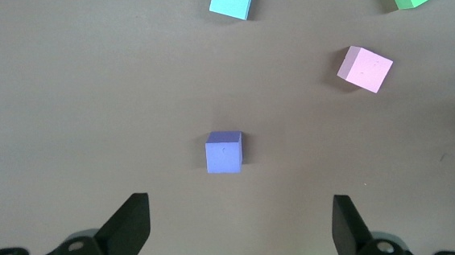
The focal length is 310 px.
What lateral correction lines the TCP up with the light blue foam cube at pixel (224, 155) in centimeters? Round it.
Left: 6 cm.
Project the fingertip-to-pink block at pixel (364, 67) vector onto the approach axis: how long is it in centimeters? Round it.
37 cm.
Sideways move to line up with the pink block at pixel (364, 67), please. I need it in centimeters. Round it.
Right: 18 cm.
Going 96 cm along the direction the fingers point: short of the light blue foam cube at pixel (224, 155) still? (yes/no)
No.
